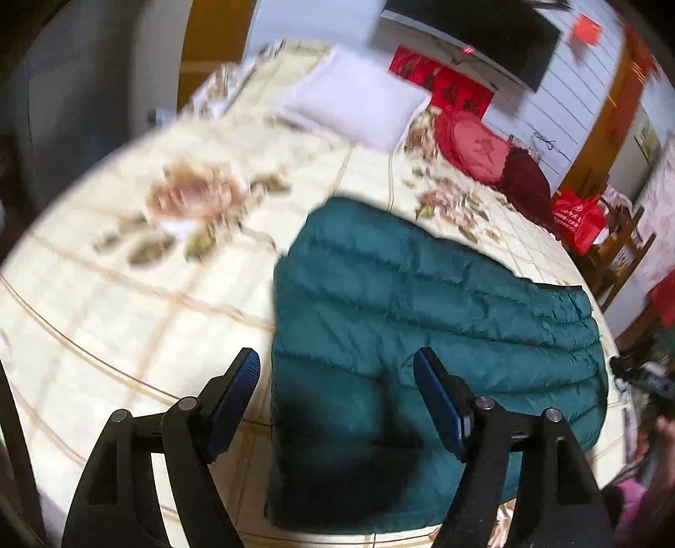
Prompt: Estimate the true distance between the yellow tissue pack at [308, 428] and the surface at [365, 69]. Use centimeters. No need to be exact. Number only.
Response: no yellow tissue pack in view

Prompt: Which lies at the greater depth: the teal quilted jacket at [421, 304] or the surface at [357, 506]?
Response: teal quilted jacket at [421, 304]

